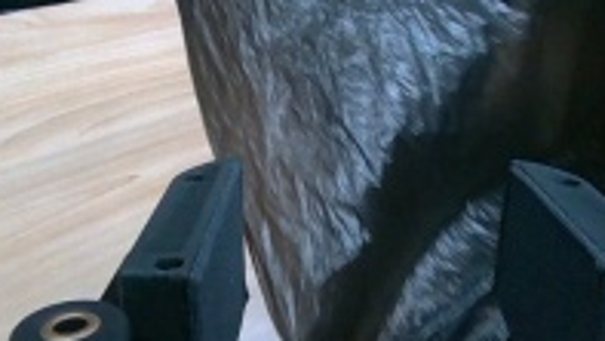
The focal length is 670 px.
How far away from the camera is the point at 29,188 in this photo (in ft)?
1.156

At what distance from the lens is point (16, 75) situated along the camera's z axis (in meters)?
0.425

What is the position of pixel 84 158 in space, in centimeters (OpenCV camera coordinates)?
(-12.2, -0.7, 37.8)

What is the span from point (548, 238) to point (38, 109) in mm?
370

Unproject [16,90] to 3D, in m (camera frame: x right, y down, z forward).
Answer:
(-0.175, -0.049, 0.412)

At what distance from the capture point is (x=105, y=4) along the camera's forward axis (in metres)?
0.512

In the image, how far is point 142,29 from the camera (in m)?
0.494

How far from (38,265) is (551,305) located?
10.97 inches

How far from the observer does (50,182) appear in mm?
359

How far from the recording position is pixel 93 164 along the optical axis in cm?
37.5

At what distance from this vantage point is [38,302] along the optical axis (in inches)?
11.79

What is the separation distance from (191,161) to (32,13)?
0.617ft

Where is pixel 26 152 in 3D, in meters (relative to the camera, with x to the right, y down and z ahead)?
(-0.153, -0.010, 0.373)

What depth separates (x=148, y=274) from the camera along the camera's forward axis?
7.5 cm

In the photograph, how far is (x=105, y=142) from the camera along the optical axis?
392mm
